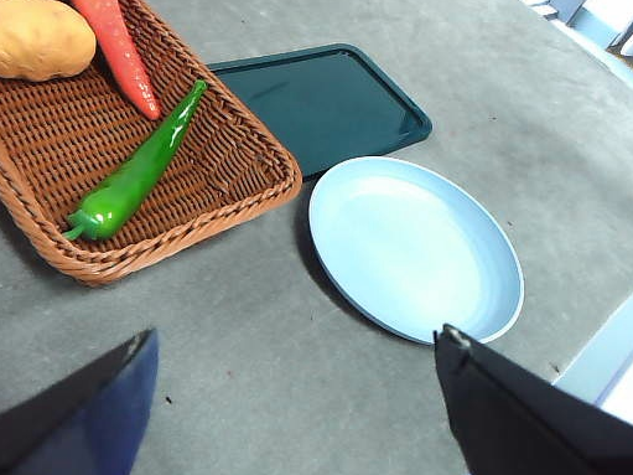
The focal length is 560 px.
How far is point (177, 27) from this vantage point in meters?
0.591

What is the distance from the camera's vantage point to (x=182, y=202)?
43.1cm

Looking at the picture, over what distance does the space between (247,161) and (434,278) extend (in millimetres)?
192

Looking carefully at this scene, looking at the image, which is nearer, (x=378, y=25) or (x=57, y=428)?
(x=57, y=428)

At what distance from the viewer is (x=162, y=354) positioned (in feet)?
1.188

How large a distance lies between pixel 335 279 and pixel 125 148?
0.197 meters

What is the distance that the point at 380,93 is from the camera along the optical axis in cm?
64.4

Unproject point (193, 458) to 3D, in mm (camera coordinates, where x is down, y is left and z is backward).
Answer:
(129, 72, -330)

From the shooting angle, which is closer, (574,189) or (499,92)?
(574,189)

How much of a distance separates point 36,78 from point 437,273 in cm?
36.9

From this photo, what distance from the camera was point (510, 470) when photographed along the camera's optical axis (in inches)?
3.91

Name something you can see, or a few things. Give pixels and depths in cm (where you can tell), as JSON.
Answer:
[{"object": "green pepper", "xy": [136, 169], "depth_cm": 39.5}, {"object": "blue plate", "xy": [414, 246], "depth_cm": 51.1}, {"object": "brown wicker basket", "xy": [254, 186]}, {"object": "yellow-orange fruit", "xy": [30, 39], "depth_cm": 41.2}, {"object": "carrot", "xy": [110, 19], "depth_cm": 45.6}, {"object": "dark green tray", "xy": [320, 99], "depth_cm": 59.5}]

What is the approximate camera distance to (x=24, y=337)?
336 millimetres

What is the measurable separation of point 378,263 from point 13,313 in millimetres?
277

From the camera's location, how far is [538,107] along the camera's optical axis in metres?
0.769

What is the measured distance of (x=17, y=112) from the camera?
429 mm

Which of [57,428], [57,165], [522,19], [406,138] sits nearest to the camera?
[57,428]

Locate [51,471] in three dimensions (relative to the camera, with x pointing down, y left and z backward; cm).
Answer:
(3.5, 4.0, -8.4)
